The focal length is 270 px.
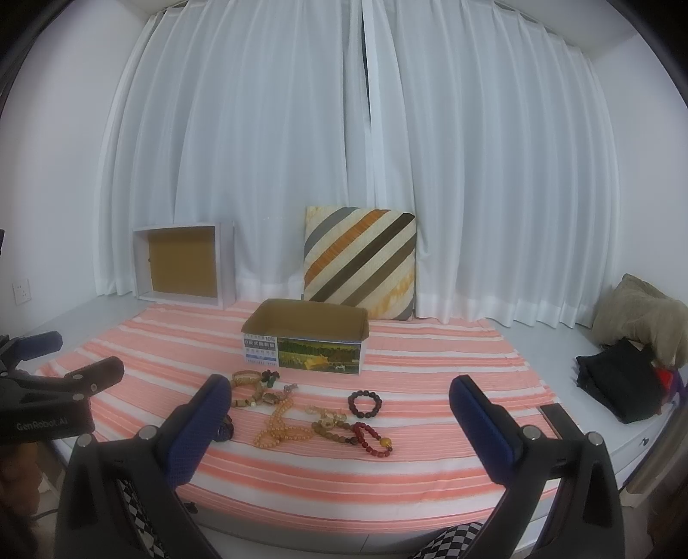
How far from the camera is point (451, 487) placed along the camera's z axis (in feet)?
0.939

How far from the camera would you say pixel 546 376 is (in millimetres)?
557

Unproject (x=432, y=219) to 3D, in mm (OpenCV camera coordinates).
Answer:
(325, -267, 849)

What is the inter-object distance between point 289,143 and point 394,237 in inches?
19.81

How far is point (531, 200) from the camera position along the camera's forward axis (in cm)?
77.6

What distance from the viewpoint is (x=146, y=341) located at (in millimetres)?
618

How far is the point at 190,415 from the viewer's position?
0.072 meters

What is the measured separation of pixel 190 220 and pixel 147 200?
0.271 m

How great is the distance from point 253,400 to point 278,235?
600mm

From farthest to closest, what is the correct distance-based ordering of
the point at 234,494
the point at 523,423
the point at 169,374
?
the point at 169,374
the point at 523,423
the point at 234,494

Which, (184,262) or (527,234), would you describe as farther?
(184,262)

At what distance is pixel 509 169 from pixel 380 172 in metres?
0.519

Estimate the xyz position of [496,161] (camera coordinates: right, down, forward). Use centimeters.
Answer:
(58.6, -50.3, 76.0)

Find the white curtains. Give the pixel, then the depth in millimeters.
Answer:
(275,150), 814 millimeters

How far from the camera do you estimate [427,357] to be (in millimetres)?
671

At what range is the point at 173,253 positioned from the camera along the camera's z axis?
95.7 cm

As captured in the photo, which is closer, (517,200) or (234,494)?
(234,494)

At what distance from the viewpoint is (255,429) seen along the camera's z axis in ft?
1.294
